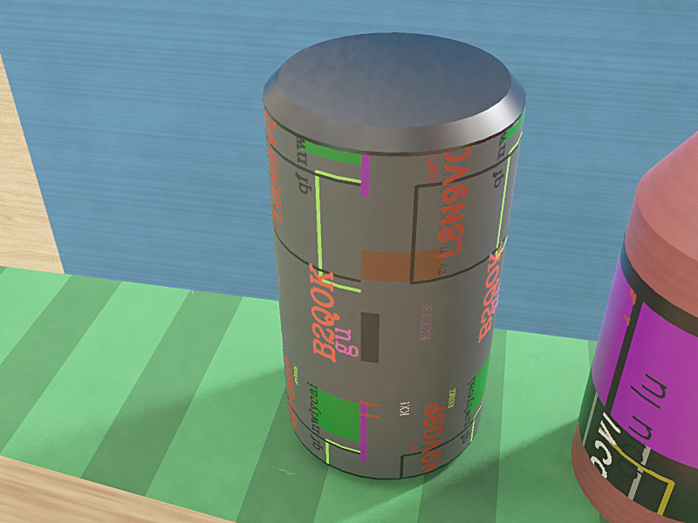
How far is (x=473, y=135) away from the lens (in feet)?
0.56

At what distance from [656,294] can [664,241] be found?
1.4 centimetres

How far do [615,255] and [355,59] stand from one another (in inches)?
16.54

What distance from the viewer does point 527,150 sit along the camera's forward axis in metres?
0.53

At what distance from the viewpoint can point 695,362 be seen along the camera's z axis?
0.594ft

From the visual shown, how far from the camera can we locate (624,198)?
53.8 cm

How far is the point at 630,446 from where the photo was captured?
0.21 meters

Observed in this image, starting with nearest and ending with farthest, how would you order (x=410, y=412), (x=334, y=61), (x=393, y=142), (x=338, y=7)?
(x=393, y=142), (x=334, y=61), (x=410, y=412), (x=338, y=7)

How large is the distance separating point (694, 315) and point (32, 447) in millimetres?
205

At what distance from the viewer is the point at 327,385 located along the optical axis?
21.8cm

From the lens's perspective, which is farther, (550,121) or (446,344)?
(550,121)

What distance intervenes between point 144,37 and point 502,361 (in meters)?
0.38

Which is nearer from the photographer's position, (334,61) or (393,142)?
(393,142)

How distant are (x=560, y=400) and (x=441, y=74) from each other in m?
0.13

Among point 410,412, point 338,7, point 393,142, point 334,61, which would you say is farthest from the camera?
point 338,7

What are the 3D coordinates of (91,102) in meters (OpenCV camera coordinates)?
(-0.195, -0.121, 0.580)

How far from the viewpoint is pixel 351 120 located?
171 mm

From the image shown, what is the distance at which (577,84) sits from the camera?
1.629 ft

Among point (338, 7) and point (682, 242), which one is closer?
point (682, 242)

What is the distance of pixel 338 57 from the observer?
0.20 m

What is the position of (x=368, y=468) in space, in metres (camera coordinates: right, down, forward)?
(0.006, 0.063, 0.233)

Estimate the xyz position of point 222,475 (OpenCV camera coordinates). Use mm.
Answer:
(-40, 68, 242)

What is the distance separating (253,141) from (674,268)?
0.43 meters
